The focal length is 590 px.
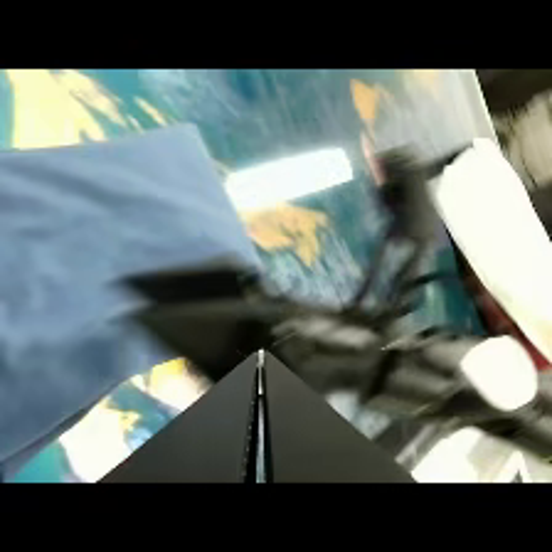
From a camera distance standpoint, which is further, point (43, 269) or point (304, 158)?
point (304, 158)

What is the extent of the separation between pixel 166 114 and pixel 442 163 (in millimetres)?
543

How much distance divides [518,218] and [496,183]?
74 mm

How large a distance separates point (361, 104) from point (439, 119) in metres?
0.240

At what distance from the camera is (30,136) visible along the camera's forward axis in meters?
0.477

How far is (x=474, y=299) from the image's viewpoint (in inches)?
37.34

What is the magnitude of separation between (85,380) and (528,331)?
719 millimetres

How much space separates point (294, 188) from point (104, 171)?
254mm

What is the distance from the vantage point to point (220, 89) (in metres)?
0.643

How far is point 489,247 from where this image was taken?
3.102ft

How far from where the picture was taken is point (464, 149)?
0.974 metres

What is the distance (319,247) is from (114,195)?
27.8cm

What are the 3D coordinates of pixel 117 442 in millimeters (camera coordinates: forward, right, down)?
(476, -113, 126)

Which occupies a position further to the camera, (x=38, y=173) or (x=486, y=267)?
(x=486, y=267)

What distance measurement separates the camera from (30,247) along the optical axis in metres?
0.455

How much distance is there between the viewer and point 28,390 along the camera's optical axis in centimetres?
42.9

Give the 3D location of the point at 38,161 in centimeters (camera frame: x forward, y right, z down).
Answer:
(47.2, -17.5, -9.9)

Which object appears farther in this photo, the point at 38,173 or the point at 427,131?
the point at 427,131

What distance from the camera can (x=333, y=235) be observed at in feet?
2.402

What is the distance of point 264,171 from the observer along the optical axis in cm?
66.6

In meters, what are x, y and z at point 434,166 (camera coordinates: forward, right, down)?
(0.955, 0.287, -0.193)
